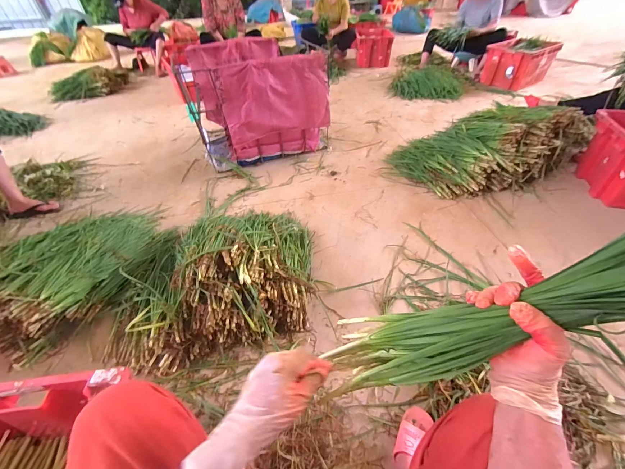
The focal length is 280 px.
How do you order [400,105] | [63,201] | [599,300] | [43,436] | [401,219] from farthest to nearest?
[400,105]
[63,201]
[401,219]
[43,436]
[599,300]

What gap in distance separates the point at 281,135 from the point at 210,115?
622 mm

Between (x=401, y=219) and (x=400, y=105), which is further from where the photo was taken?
(x=400, y=105)

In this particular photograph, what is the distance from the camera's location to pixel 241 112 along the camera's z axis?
4.782ft

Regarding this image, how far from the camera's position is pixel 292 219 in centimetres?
131.0

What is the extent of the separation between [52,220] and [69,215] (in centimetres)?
10.4

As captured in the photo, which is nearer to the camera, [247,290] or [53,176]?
[247,290]

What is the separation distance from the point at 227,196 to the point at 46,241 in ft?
2.486

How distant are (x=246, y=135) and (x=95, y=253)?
918 millimetres

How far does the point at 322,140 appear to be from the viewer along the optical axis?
184.0 centimetres

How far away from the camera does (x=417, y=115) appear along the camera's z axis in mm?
2185

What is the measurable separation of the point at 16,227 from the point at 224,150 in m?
1.146

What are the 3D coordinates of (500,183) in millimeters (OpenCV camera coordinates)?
(946, -256, 1406)

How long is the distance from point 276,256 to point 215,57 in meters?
1.509

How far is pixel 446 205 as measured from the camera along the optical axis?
53.67 inches

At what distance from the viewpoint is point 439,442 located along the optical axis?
0.402 m

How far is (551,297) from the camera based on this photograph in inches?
12.25

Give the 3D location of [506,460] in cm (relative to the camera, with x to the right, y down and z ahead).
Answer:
(20.8, 24.1, 29.9)

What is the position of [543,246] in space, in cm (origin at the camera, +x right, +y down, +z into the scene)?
(97.6, 4.9, 118.3)

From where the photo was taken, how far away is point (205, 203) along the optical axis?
4.779ft

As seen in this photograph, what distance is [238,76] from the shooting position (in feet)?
4.463

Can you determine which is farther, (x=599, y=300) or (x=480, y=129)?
(x=480, y=129)

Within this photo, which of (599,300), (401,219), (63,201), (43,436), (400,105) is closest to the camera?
(599,300)
